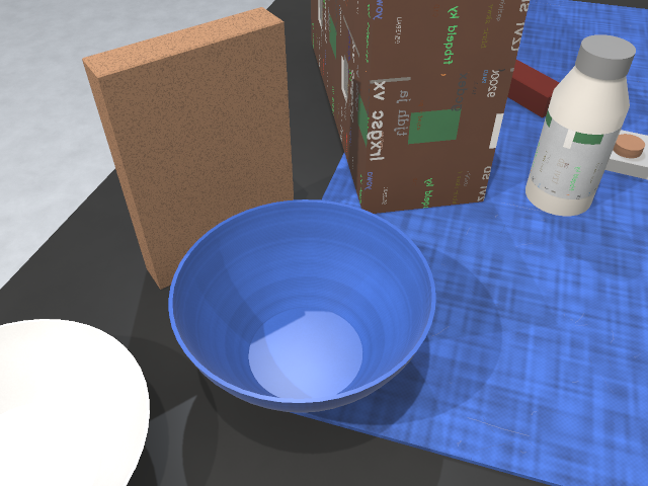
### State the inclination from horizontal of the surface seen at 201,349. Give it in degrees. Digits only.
62

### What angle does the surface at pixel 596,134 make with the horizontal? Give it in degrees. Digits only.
89

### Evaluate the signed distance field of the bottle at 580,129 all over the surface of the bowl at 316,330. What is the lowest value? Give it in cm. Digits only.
13.7

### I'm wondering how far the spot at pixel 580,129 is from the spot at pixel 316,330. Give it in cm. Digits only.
20.0

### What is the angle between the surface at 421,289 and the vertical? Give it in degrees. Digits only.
19

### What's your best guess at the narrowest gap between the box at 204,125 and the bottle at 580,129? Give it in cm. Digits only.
16.4

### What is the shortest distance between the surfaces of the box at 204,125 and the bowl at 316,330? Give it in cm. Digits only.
3.2

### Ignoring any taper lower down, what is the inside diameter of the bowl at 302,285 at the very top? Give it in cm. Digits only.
12.2

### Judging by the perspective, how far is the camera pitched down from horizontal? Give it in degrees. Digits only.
45

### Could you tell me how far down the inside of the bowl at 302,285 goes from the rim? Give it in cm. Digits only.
5.4

